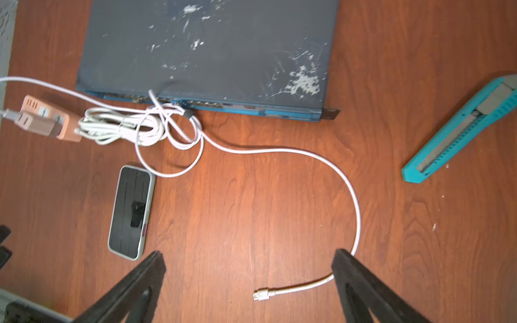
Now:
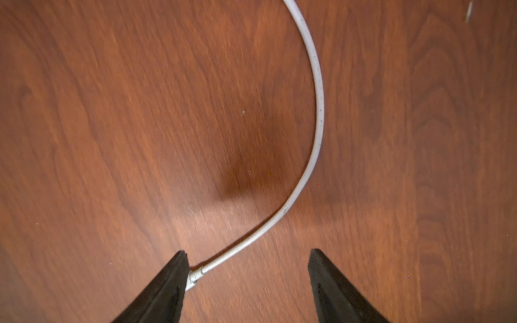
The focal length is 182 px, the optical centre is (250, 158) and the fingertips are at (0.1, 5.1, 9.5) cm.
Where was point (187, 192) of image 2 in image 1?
[282, 248]
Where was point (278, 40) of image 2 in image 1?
[344, 204]
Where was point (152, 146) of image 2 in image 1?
[274, 221]
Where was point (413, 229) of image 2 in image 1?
out of view
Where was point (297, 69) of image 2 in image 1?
[350, 217]
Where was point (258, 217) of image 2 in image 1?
[312, 277]
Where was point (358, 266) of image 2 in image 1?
out of view
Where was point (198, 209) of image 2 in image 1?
[284, 258]
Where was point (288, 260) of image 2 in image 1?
[321, 309]
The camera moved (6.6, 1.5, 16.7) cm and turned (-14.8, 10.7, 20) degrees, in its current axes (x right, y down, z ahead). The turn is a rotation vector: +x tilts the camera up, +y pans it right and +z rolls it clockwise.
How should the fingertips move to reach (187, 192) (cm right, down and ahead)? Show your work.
Match in image 1: (282, 248)
Lens distortion: small
Corrected for the turn = (282, 248) rotated by (14.8, -10.7, -20) degrees = (265, 186)
Parallax in x = 265 - 187 = 78 px
Pixels from centre = 265 - 250 = 15 px
Depth = (focal length · move right - pixels from centre · move ahead) / parallax = (182 · 6.6 - 15 · 16.7) / 78 = (1201.2 - 250.5) / 78 = 950.7 / 78 = 12.2 cm
Right of the camera ≈ -4.2 cm
Down from the camera ≈ 2.1 cm
Offset = (right, down, depth) - fingertips = (-4.2, 2.1, 12.2) - (0.1, 5.1, 9.5) = (-4.3, -3.0, 2.7) cm
Between the fingers? no
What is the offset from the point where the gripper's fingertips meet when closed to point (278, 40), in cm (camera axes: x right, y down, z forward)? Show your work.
Match in image 1: (344, 204)
Lens distortion: small, but non-square pixels can throw off triangulation
Estimated depth ≈ 10.4 cm
Right of the camera ≈ 1.6 cm
Down from the camera ≈ -6.3 cm
Offset = (right, down, depth) - fingertips = (1.6, -6.3, 10.4) - (0.1, 5.1, 9.5) = (1.5, -11.4, 0.9) cm
Between the fingers? no
